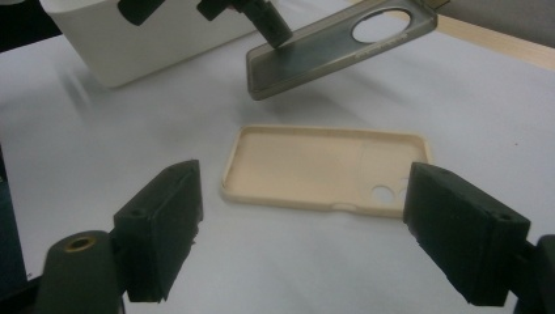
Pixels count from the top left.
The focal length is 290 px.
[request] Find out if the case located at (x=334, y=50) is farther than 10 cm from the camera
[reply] yes
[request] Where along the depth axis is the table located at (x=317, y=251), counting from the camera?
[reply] 19.6 cm.
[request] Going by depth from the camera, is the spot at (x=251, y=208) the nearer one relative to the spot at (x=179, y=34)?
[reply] yes
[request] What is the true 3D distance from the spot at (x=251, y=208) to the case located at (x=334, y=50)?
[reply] Estimated: 15.3 cm.
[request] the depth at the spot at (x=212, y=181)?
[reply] It's roughly 24.2 cm from the lens.
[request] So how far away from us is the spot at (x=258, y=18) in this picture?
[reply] Roughly 25.7 cm from the viewpoint.
